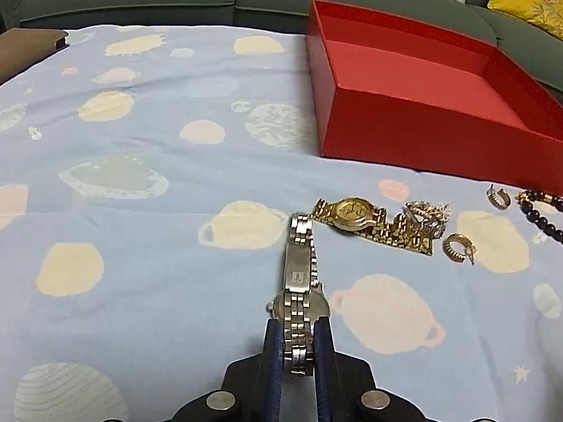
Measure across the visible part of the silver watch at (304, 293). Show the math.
True size ≈ 2.1 cm
Opposite edges: (274, 300), (322, 290)
Apparent size = √((322 − 274)² + (300 − 290)²) = 49 px
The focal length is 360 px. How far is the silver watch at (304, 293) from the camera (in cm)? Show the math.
Distance from the camera = focal length × true size / apparent size = 360 × 2.1 / 49 = 15.4 cm
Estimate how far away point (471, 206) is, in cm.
21.2
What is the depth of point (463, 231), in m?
0.195
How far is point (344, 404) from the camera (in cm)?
7.4
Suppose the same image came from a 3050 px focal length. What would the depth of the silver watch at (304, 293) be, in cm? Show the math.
Distance from the camera = focal length × true size / apparent size = 3050 × 2.1 / 49 = 130.7 cm
